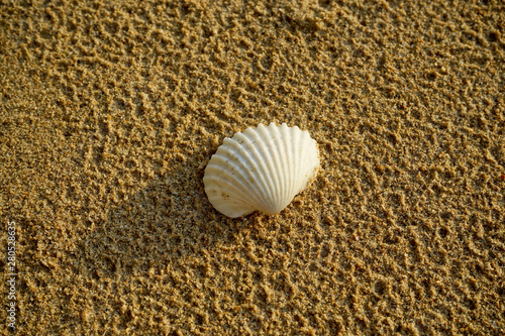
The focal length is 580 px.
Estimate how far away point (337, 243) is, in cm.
19.1
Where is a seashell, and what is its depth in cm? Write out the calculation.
Pixel: (261, 170)
Opposite edges: (207, 195), (316, 143)
Span in the image = sqrt((316 - 207)**2 + (195 - 143)**2) = 121 px
True span ~ 3.9 cm
Distance from the camera = focal length * true span / span in the image = 580 * 3.9 / 121 = 18.7 cm
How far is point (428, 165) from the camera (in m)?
0.197
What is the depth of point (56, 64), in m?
0.208
